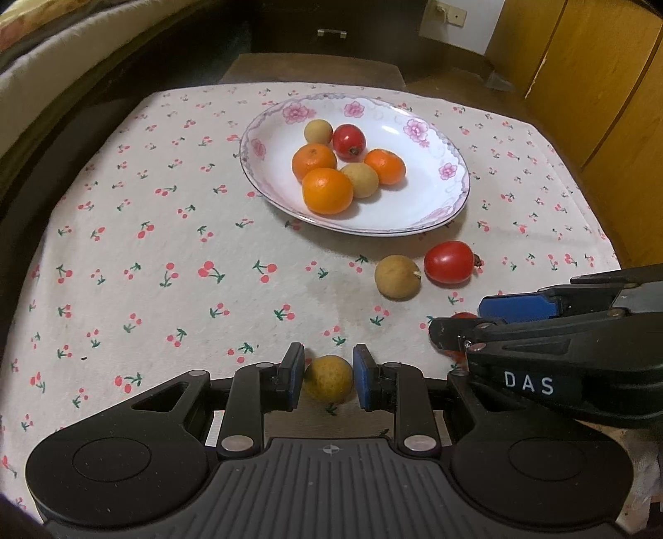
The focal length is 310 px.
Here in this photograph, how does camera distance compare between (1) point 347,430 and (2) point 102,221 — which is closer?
(1) point 347,430

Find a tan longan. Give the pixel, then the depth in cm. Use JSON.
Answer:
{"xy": [328, 378], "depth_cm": 14.3}

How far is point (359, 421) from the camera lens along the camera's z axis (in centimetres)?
16.2

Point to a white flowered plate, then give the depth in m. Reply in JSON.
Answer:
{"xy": [431, 207], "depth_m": 0.230}

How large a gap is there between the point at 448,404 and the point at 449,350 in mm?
84

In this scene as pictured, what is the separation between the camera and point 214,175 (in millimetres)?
241

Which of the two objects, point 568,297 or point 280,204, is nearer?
point 568,297

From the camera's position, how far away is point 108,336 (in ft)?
0.529

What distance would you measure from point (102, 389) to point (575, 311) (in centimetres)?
28.3

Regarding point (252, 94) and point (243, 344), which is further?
point (252, 94)

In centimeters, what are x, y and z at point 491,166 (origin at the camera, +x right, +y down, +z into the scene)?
(17.9, -12.7, 29.6)

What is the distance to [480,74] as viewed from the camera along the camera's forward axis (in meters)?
1.118

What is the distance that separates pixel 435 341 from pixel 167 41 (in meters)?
0.570

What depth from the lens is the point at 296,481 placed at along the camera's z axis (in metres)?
0.050

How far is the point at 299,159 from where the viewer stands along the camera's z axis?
219mm

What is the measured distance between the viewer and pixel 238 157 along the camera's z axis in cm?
25.6

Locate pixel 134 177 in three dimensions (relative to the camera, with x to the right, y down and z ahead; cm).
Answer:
(-17.9, -9.4, 23.0)

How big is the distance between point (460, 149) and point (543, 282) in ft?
0.570

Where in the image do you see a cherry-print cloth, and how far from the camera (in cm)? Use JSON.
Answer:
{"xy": [145, 257], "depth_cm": 19.3}

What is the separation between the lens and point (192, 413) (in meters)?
0.073
